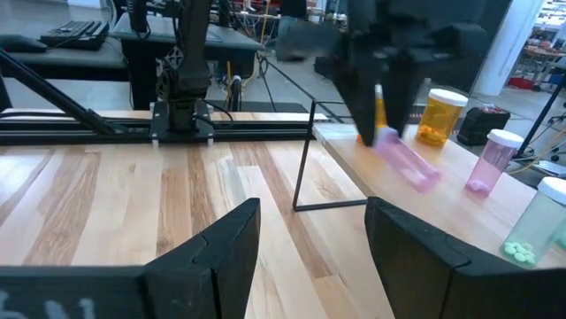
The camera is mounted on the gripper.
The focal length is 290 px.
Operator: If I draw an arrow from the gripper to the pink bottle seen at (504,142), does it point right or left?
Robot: right
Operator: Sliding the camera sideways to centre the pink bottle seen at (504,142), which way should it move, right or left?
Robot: right
